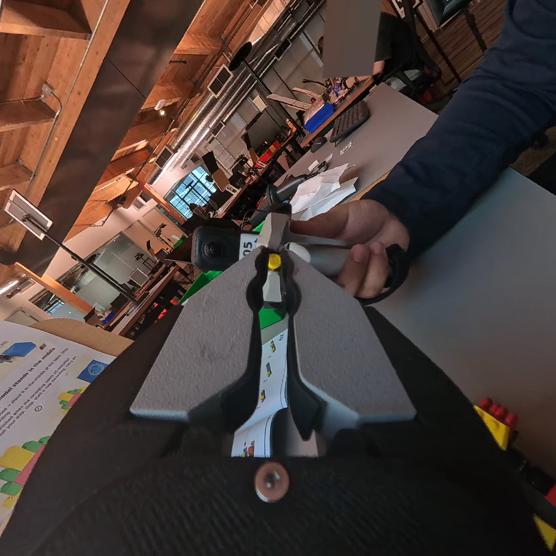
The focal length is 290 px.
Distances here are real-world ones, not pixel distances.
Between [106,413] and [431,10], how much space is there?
2.464ft

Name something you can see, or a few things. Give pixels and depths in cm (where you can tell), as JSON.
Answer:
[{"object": "small yellow round tile", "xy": [273, 262]}, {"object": "green brick", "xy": [270, 318], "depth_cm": 46.0}]

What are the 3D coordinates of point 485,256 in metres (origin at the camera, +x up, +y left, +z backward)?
(0.018, -0.180, -0.255)

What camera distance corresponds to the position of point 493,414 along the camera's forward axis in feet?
0.47

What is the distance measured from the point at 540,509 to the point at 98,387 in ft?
0.62

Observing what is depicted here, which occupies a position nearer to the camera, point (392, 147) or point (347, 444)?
point (347, 444)

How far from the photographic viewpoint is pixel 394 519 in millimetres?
46

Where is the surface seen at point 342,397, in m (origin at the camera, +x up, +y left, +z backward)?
(-0.028, -0.015, -0.067)

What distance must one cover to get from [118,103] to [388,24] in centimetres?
339.3

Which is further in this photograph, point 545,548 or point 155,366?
point 155,366

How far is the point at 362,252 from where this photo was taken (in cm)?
23.3

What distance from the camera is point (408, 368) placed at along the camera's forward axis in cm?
7.5

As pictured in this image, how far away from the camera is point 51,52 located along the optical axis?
3.44 m

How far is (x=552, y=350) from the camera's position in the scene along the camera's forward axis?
17.1 centimetres

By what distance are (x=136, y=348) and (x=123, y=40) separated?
4.69 m

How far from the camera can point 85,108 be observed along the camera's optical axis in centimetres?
390.5

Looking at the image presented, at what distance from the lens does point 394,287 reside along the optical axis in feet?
0.82

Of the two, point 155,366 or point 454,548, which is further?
point 155,366
